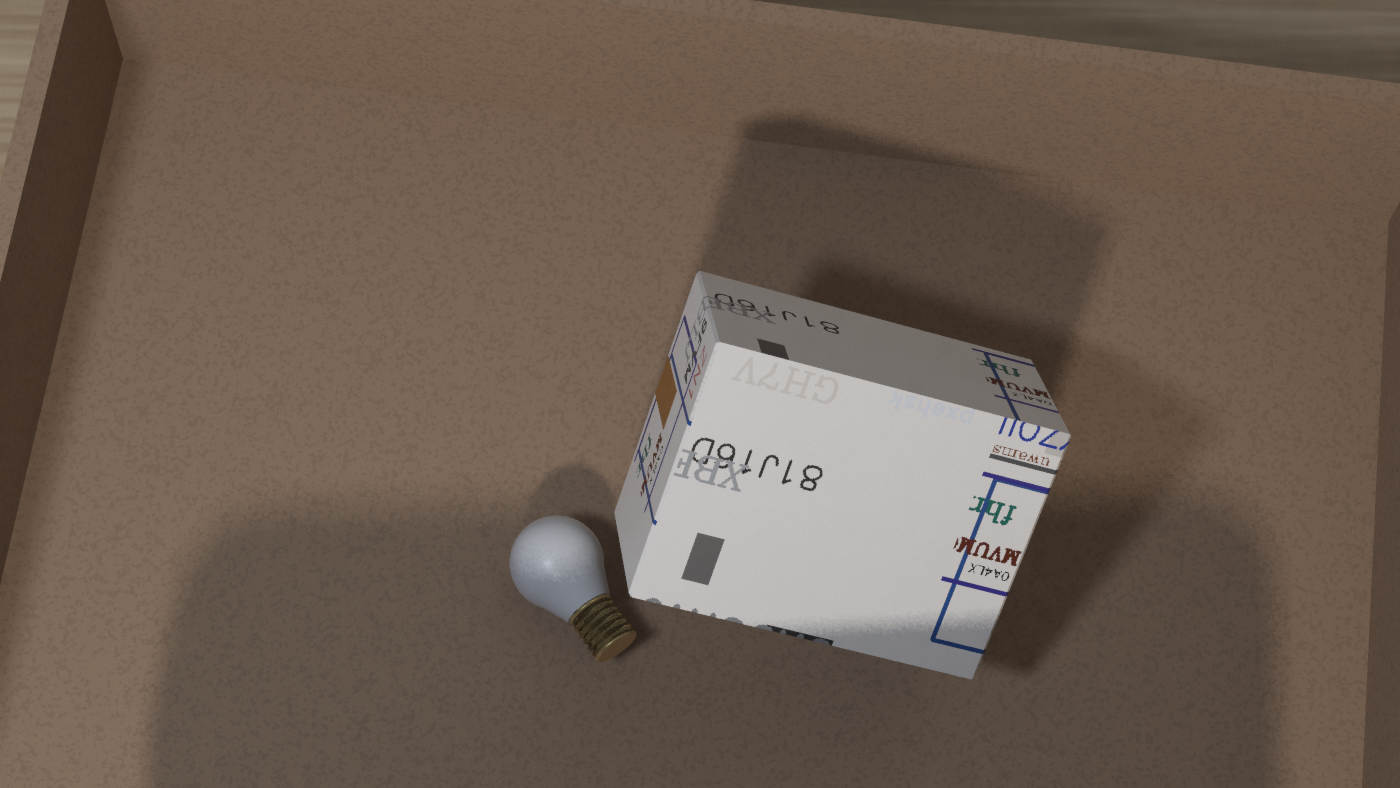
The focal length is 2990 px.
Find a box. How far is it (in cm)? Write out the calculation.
Location: (837, 477)
Opposite edges: (643, 427), (1032, 532)
Size in the image = sqrt((1032 - 643)**2 + (532 - 427)**2) = 403 px
Actual size ~ 10.9 cm
Distance = focal length * actual size / size in the image = 2990 * 10.9 / 403 = 80.9 cm
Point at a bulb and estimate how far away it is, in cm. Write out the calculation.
Location: (570, 582)
Opposite edges: (523, 529), (633, 639)
Size in the image = sqrt((633 - 523)**2 + (639 - 529)**2) = 156 px
Actual size ~ 4.3 cm
Distance = focal length * actual size / size in the image = 2990 * 4.3 / 156 = 82.4 cm
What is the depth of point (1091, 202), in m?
0.902
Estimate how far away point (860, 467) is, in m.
0.778
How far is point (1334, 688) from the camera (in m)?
0.846
